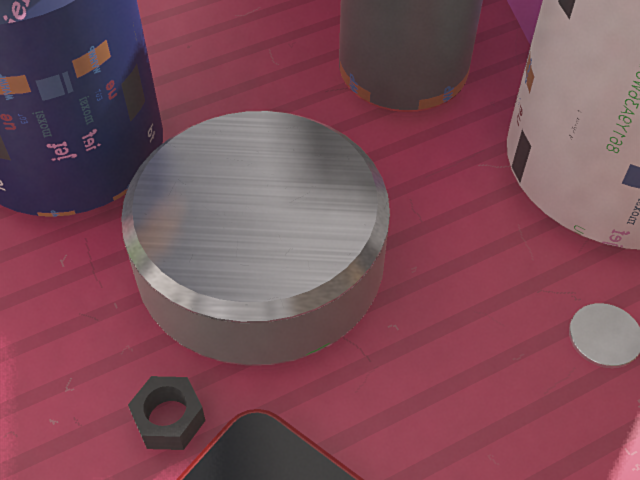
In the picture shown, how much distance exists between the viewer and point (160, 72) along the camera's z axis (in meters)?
0.354

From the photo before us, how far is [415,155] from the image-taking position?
32.7 cm

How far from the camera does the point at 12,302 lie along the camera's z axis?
0.942 feet

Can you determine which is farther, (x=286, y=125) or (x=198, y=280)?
(x=286, y=125)

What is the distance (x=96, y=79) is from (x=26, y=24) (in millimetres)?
32

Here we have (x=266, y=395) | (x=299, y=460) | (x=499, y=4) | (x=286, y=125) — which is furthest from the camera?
(x=499, y=4)

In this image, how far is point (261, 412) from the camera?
0.255m

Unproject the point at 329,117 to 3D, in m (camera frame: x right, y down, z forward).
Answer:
(0.004, -0.049, 0.339)

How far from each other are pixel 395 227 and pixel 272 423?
3.53 inches

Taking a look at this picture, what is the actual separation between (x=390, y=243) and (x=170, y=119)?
0.103 metres

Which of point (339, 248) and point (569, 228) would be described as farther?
point (569, 228)

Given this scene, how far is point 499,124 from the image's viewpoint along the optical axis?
13.28 inches

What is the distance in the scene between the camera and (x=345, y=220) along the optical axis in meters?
0.264

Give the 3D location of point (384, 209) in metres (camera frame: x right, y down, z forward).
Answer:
(0.020, -0.010, 0.270)

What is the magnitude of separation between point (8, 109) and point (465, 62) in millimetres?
169

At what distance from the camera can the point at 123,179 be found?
0.991ft

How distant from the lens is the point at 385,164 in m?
0.325
